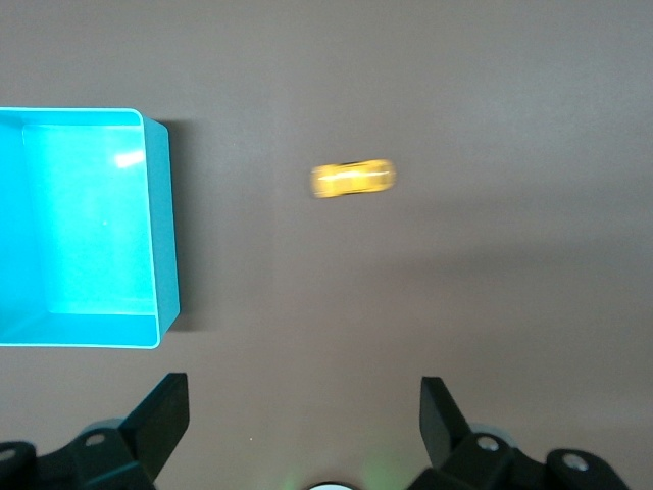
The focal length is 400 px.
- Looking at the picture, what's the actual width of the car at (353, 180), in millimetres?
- It measures about 44 millimetres.
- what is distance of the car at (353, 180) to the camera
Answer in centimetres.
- Roughly 59.6 centimetres.
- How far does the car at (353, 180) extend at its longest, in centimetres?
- It measures roughly 12.6 centimetres.
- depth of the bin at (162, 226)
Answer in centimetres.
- About 56.5 centimetres.
